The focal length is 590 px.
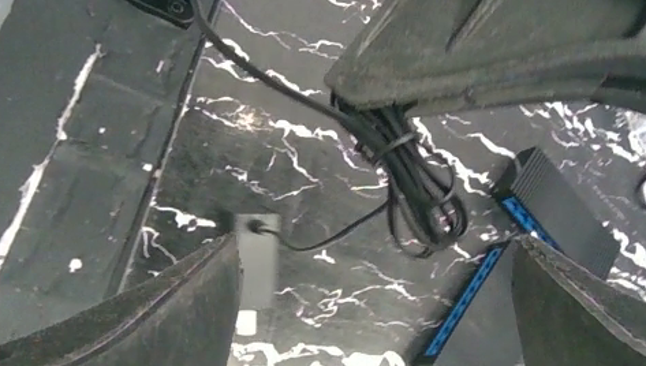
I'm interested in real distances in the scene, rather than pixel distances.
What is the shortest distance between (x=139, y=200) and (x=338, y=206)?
0.484ft

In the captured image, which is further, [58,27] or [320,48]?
[320,48]

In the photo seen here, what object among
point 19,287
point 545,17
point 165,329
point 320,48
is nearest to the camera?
point 165,329

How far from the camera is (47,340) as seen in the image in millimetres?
86

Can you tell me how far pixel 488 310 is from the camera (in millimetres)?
476

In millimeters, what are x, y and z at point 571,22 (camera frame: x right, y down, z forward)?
(69, -44, 156)

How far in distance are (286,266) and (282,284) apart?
1.3 centimetres

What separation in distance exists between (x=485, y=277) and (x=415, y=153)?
347 mm

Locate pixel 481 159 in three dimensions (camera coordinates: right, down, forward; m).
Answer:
(0.152, -0.023, 0.553)

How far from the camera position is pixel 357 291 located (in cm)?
45.9

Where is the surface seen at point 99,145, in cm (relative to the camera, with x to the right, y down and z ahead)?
(-14.7, -2.5, 40.8)

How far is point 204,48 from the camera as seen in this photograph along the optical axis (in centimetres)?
45.8

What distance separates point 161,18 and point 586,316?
42.1cm

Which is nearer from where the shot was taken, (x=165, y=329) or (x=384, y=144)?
(x=165, y=329)

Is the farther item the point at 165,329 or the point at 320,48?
the point at 320,48

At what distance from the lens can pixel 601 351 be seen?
8.4 cm

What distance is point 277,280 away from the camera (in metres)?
0.43

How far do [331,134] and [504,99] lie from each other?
1.035 feet

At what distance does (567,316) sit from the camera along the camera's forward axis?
10.0 cm

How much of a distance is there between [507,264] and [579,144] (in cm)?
20.9

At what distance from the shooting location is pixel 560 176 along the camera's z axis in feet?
1.83

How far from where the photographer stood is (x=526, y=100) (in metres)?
0.18

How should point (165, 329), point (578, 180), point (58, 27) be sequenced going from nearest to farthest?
point (165, 329), point (58, 27), point (578, 180)
